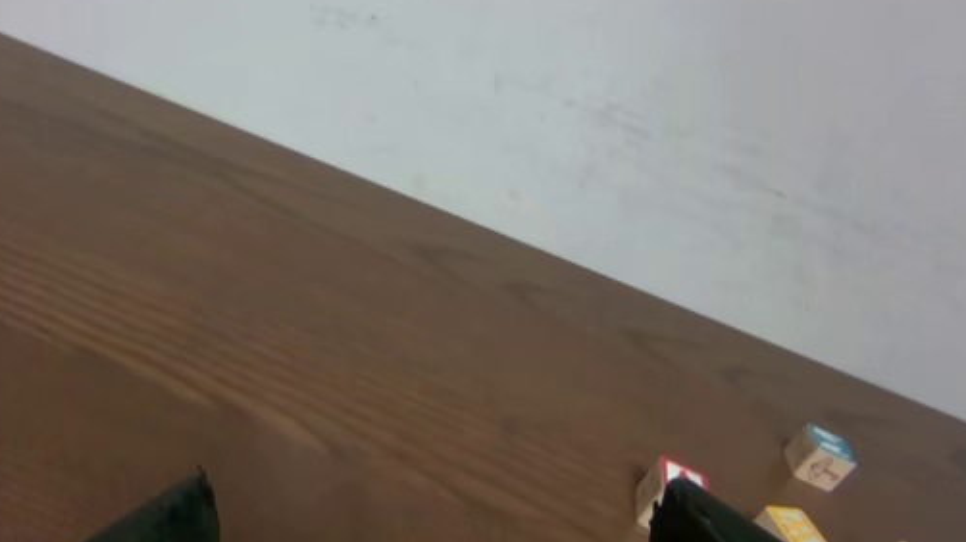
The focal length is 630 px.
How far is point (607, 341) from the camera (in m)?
0.516
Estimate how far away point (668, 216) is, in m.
0.586
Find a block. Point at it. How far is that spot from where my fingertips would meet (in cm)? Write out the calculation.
Where the fingertips would meet: at (431, 511), depth ≈ 9.5 cm
Block: at (820, 454), depth ≈ 43.4 cm
Forward = object depth − fingertip depth = 43.4 − 9.5 = 33.9 cm
Right of the fingertips ≈ 26.9 cm
Down from the fingertips ≈ 8.2 cm
Total distance = √(forward² + right² + down²) = √(33.9² + 26.9² + 8.2²) = 44.0 cm
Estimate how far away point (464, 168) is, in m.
0.593
